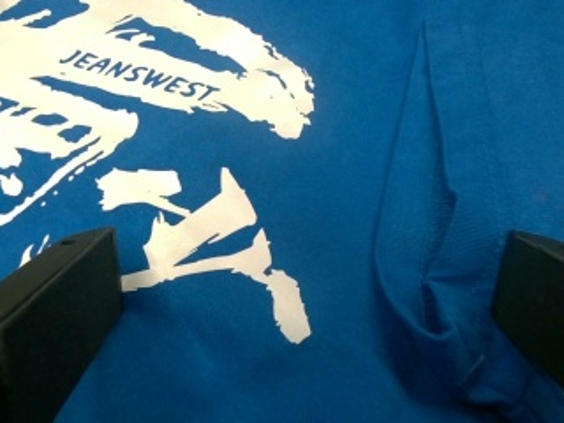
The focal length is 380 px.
Along the viewing direction, how far away is the folded sleeve pleat seen at column 423, row 265? Round it.
Answer: 9 centimetres
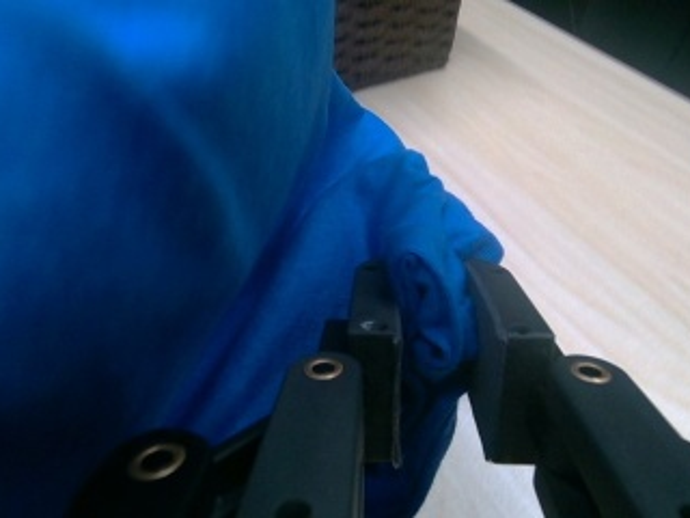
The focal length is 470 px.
Along the viewing direction, how far away is the spot at pixel column 412, row 307? Round it.
Answer: 8 centimetres
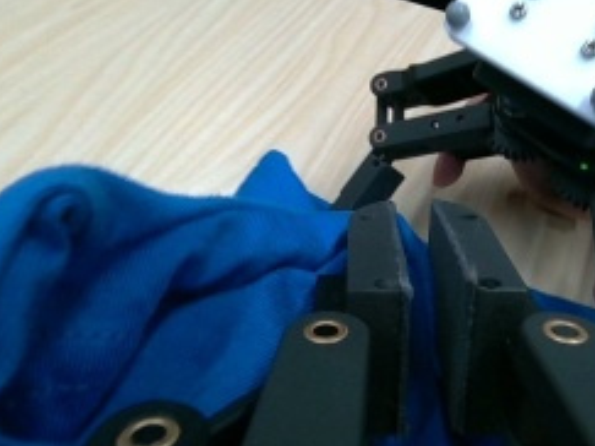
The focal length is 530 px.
Along the viewing direction, how far away is the blue cloth seen at column 128, row 285? Round it.
Answer: 14 centimetres
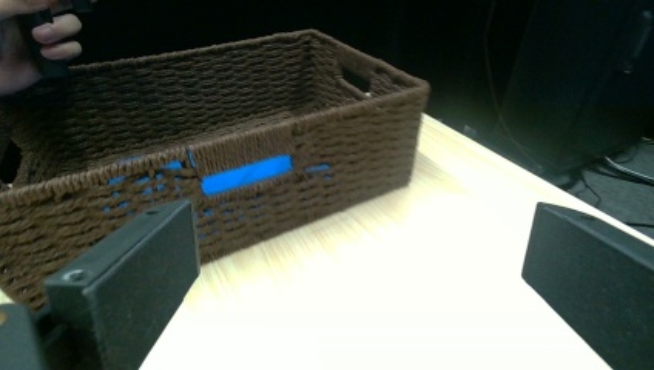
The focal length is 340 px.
Along the viewing direction, how far away is the spot at pixel column 110, row 256? Round it.
Answer: 6 centimetres
